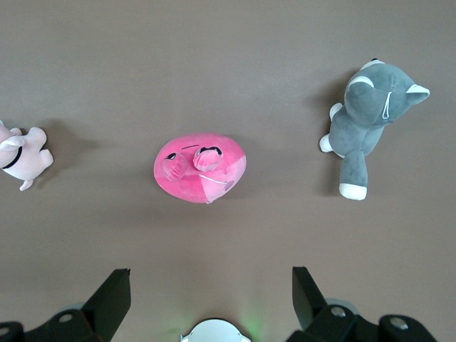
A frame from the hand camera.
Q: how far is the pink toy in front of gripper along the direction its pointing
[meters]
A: 0.31 meters
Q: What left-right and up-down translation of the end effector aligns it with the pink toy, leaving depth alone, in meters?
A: Left: 0.04 meters; up: 0.03 meters
